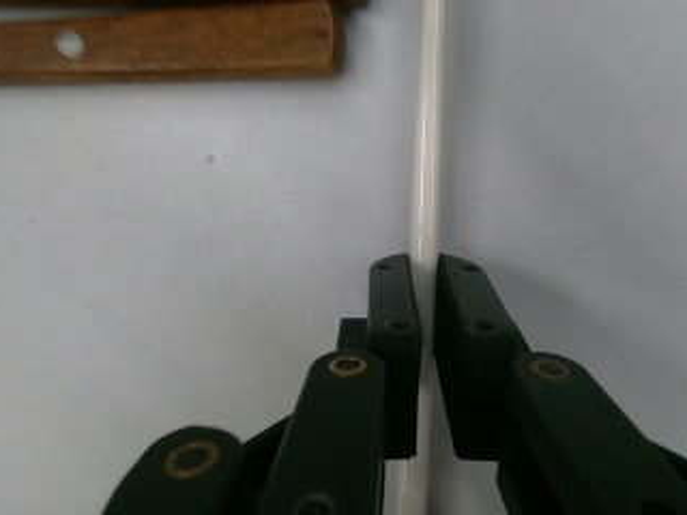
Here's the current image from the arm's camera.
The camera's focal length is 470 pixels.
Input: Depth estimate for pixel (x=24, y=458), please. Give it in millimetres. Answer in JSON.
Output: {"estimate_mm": 128}
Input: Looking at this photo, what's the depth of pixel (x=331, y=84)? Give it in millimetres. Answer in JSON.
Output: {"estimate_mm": 112}
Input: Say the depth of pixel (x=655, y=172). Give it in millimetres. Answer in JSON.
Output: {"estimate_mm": 102}
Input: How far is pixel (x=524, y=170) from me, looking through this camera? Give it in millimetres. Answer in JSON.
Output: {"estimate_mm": 107}
